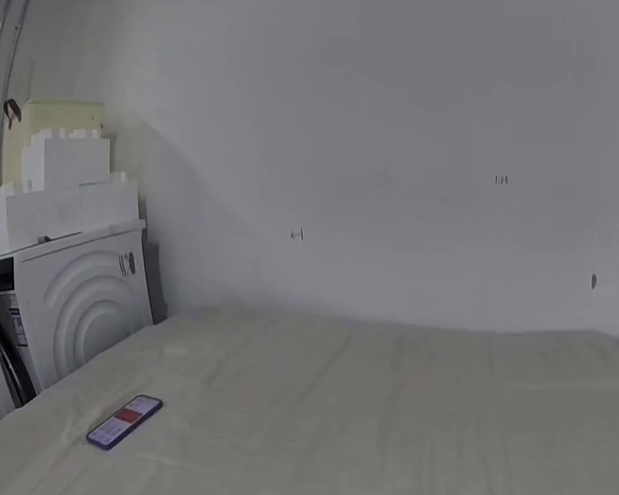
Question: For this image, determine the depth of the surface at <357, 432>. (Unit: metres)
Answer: 0.545 m.

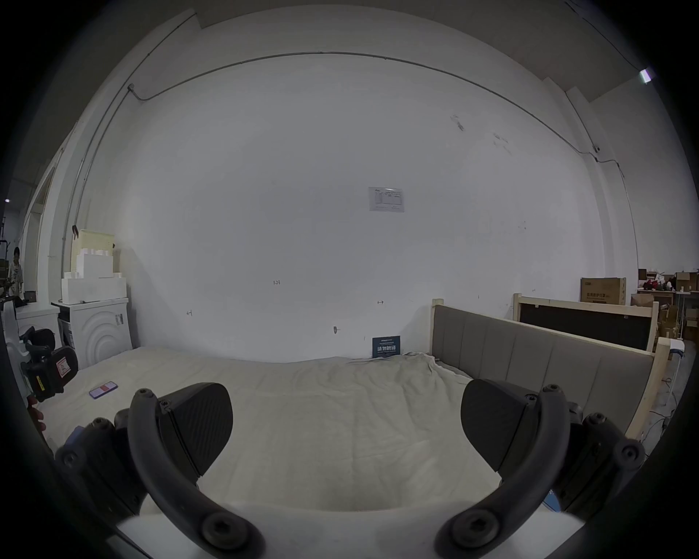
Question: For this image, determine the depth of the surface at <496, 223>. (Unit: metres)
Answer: 1.335 m.

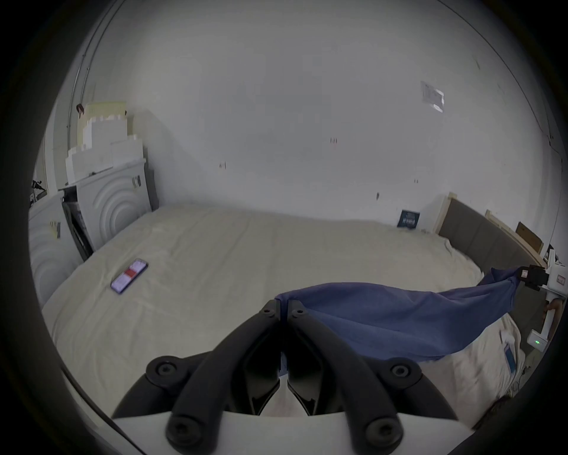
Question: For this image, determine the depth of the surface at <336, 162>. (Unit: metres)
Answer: 0.891 m.

